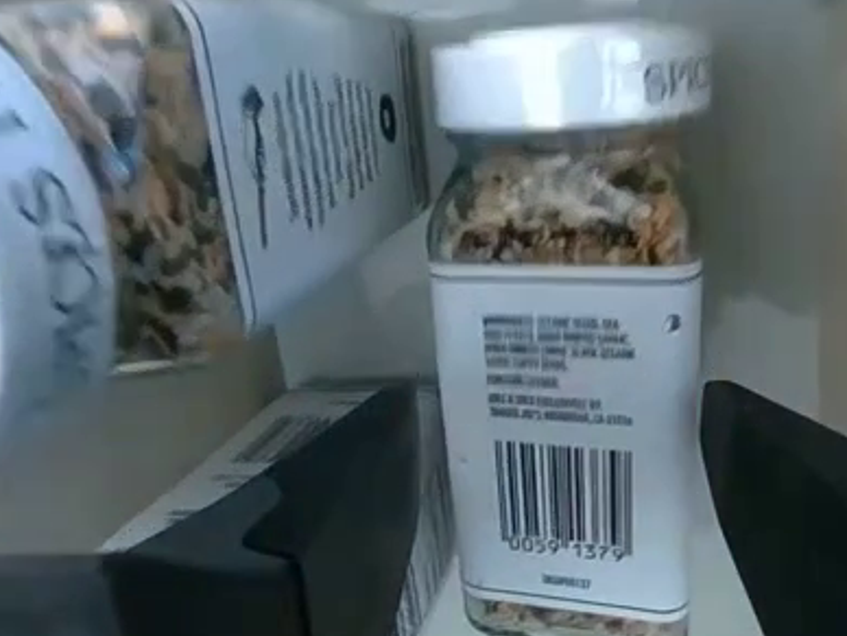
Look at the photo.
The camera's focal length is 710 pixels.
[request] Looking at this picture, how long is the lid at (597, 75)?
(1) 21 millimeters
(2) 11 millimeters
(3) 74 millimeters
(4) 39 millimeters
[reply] (4) 39 millimeters
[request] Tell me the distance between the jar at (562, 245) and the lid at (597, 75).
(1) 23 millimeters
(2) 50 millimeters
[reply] (1) 23 millimeters
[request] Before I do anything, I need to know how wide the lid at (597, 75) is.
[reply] 13 millimeters
